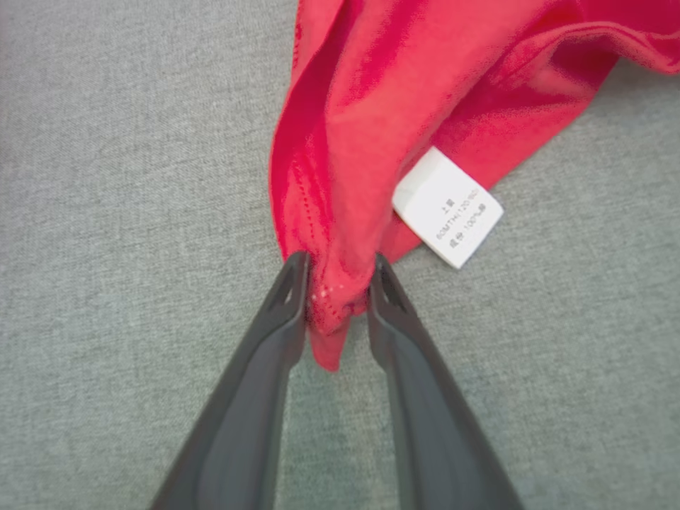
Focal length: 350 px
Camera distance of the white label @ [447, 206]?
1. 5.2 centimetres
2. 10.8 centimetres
2

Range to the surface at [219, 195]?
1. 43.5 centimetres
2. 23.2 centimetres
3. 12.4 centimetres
3

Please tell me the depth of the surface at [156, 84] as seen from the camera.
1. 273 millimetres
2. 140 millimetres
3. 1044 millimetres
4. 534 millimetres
2

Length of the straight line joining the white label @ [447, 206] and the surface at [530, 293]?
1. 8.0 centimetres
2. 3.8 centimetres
2

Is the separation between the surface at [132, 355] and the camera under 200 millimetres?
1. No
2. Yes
2

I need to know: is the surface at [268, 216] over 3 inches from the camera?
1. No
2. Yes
2

